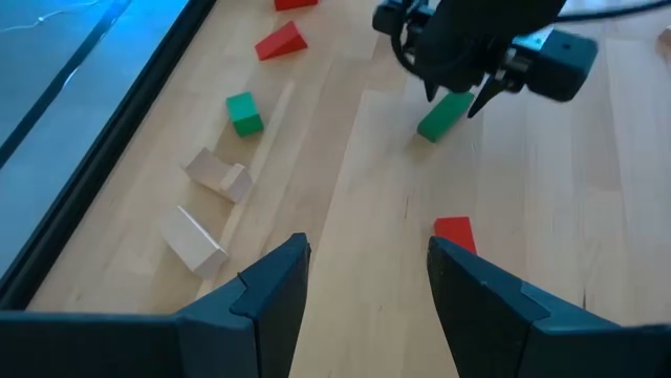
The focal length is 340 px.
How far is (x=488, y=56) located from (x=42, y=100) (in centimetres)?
202.0

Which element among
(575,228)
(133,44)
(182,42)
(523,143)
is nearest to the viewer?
(575,228)

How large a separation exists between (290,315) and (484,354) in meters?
0.04

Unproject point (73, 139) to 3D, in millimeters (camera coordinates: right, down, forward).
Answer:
(-1141, -231, 1445)

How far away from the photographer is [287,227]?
1.091 feet

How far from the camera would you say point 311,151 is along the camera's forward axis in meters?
0.37

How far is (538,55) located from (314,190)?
227 millimetres

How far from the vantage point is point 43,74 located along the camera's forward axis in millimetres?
1648

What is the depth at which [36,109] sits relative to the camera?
1544 millimetres

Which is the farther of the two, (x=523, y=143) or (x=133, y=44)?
(x=133, y=44)

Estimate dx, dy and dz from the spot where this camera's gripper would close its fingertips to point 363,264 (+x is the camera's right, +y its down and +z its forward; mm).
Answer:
(13, 47, 204)

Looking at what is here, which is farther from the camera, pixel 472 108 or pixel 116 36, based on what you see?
pixel 116 36

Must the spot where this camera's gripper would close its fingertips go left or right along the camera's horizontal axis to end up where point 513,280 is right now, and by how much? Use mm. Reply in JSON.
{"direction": "right", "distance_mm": 28}

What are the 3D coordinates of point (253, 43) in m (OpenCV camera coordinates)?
(-0.115, -0.201, 0.455)

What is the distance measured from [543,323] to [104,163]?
42.3 centimetres

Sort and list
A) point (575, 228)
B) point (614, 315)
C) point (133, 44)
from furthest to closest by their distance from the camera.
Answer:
point (133, 44) > point (575, 228) > point (614, 315)

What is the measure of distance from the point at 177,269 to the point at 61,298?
107 mm

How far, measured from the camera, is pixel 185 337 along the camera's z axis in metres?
0.04

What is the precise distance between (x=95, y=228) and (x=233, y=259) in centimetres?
14.8

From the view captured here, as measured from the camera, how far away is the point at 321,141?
0.38 m

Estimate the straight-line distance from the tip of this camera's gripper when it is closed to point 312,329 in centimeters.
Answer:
20.7

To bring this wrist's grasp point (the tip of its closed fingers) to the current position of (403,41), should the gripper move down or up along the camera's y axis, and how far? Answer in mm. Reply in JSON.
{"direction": "up", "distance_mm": 164}

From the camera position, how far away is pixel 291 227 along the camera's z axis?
1.090ft

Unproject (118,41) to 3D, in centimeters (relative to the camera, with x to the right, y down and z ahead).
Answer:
(-114.3, -78.6, 174.5)

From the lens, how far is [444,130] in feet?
1.21

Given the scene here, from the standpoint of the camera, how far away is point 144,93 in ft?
1.32

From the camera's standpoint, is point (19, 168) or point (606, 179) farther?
point (19, 168)
